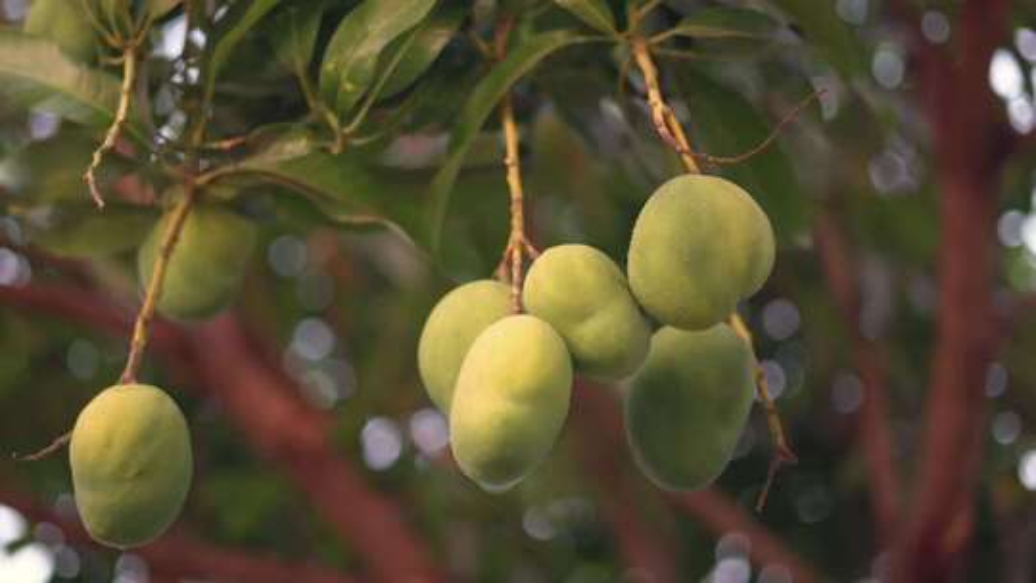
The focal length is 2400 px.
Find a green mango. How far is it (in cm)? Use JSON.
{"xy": [509, 401], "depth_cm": 135.5}
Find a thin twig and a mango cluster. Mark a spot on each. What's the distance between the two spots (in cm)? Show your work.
Thin twig: pixel (689, 160), depth ≈ 142.0 cm
Mango cluster: pixel (611, 340), depth ≈ 139.4 cm
Offset in the image plane ≈ 11.7 cm
Depth offset = 142.0 - 139.4 = 2.6 cm
Total distance = √(offset in the image plane² + depth offset²) = √(11.7² + 2.6²) = 12.0 cm
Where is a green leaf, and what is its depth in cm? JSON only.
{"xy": [482, 112], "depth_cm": 153.2}
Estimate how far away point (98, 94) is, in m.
1.560
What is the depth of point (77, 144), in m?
1.732
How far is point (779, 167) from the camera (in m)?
1.691
